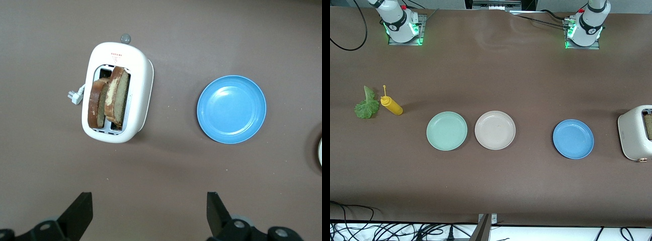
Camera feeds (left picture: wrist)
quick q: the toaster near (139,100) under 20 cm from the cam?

No.

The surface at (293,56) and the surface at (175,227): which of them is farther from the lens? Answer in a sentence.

That's the surface at (175,227).

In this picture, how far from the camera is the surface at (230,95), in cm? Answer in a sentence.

It's roughly 56.5 cm from the lens.

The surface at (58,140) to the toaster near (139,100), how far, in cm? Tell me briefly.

About 34.9 cm apart.

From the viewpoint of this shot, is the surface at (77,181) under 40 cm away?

No.

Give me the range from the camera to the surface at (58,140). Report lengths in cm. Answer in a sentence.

I'd estimate 61.3 cm.

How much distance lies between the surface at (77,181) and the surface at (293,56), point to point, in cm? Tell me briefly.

About 75.9 cm.

